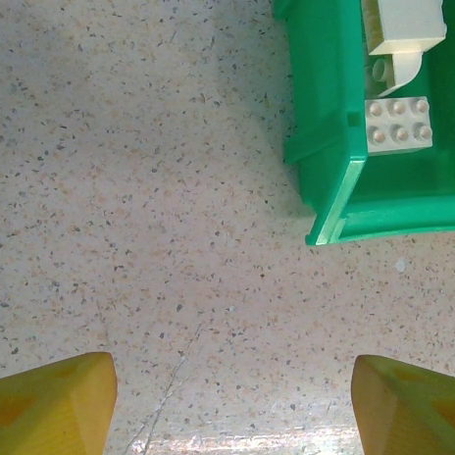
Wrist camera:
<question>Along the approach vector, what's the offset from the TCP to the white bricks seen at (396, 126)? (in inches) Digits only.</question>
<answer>6.7</answer>
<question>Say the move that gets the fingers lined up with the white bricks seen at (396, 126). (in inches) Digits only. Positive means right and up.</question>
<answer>(3.9, 1.1)</answer>
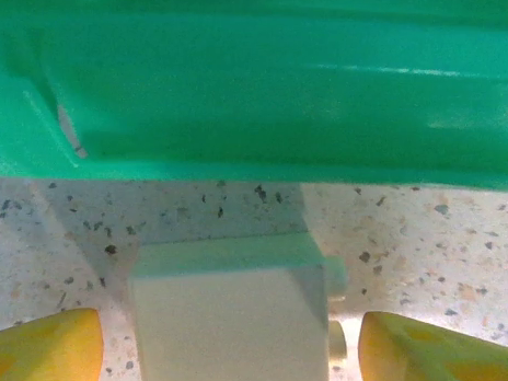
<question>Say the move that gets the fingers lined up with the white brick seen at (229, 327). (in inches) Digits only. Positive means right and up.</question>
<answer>(0.0, 0.4)</answer>
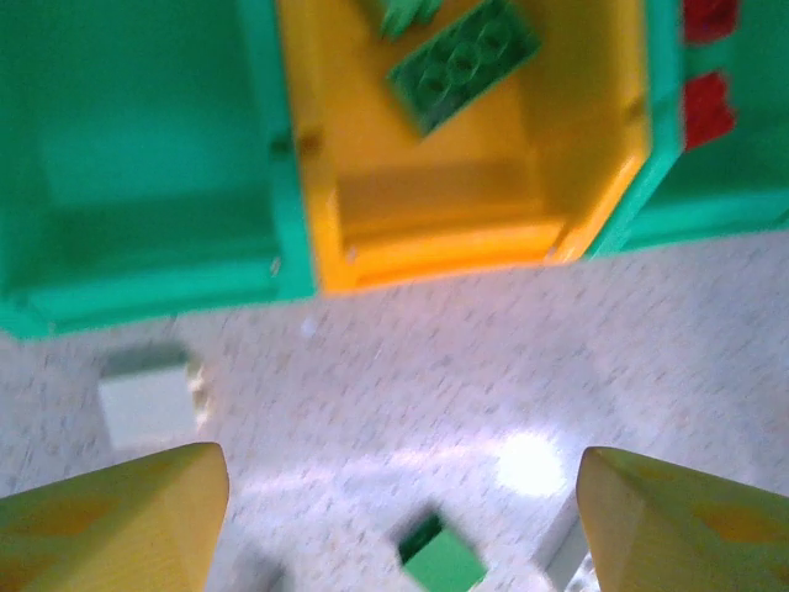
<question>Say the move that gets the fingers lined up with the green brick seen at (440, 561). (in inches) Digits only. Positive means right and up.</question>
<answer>(0.8, -6.5)</answer>
